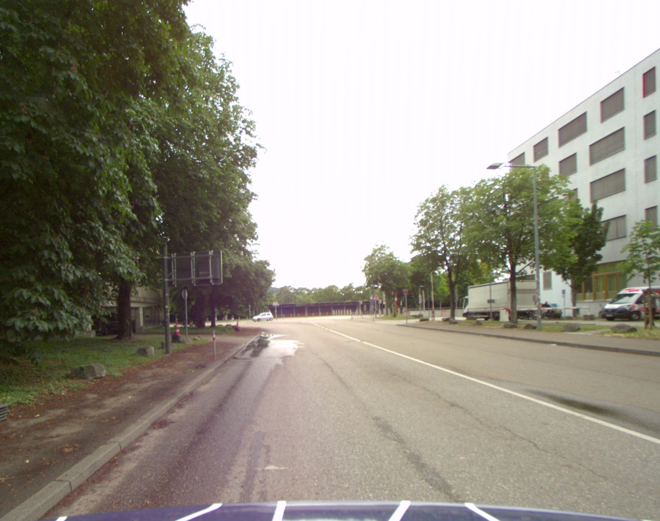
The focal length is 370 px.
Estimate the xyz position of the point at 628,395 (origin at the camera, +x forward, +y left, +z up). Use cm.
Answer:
(697, -523, -245)

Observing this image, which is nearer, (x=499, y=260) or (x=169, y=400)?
(x=169, y=400)

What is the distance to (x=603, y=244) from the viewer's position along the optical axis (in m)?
33.5

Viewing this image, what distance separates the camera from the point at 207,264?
13.8 meters

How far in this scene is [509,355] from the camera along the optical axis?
41.5 ft

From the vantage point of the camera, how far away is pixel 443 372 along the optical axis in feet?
31.7

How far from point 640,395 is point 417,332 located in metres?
17.7

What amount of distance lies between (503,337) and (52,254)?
1768 centimetres

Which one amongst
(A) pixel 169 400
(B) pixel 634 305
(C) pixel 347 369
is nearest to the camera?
(A) pixel 169 400

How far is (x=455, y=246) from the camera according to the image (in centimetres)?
3395

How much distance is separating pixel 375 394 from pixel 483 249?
19.7 metres

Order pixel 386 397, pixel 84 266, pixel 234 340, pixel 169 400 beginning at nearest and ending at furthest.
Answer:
pixel 169 400
pixel 386 397
pixel 84 266
pixel 234 340

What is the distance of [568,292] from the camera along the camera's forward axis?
3750 cm

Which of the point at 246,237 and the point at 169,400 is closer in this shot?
the point at 169,400

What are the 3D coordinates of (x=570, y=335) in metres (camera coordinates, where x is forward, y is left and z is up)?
(17.25, -10.34, -3.40)

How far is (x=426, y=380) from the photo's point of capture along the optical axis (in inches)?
342

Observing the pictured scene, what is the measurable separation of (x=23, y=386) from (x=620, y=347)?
17.1 meters

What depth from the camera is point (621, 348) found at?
12.6m

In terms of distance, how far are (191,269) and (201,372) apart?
16.7 feet

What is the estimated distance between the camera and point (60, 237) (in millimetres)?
6812

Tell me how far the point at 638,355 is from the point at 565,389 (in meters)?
5.52

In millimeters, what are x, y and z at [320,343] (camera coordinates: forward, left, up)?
(19551, 603, -4513)

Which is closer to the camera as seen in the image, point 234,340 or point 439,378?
point 439,378
